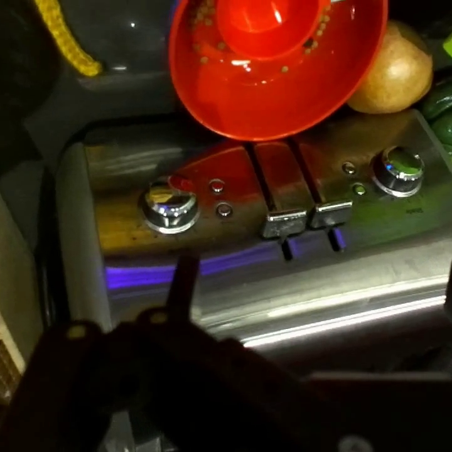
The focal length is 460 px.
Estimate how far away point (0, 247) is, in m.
0.335
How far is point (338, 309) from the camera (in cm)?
27.9
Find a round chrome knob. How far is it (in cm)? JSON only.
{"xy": [398, 165], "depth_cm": 31.8}
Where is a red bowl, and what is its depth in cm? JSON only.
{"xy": [255, 99], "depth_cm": 33.2}
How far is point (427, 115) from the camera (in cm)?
38.0
